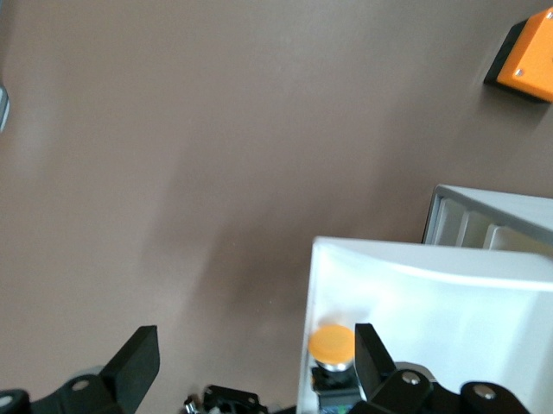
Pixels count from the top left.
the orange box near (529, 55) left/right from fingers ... 27.9 centimeters right
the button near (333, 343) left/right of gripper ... right
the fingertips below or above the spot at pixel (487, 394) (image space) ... above
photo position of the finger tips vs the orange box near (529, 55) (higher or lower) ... lower
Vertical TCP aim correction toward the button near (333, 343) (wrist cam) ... down
